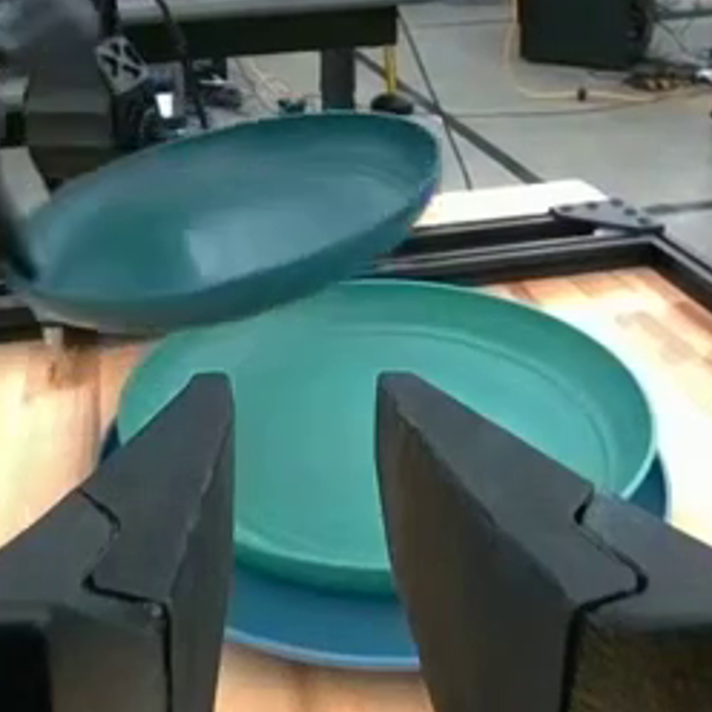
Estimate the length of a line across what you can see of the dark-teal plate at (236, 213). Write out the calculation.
True size ≈ 18.9 cm
Edge pixels: (10, 281), (440, 167)
Apparent size = √((440 - 10)² + (281 - 167)²) = 445 px
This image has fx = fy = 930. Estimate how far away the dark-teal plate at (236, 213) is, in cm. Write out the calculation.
Depth = focal length × true size / apparent size = 930 × 18.9 / 445 = 39.5 cm
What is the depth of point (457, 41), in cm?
497.5
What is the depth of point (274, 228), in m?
0.416
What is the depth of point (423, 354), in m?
0.514
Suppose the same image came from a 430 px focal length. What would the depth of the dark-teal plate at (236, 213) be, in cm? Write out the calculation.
Depth = focal length × true size / apparent size = 430 × 18.9 / 445 = 18.3 cm
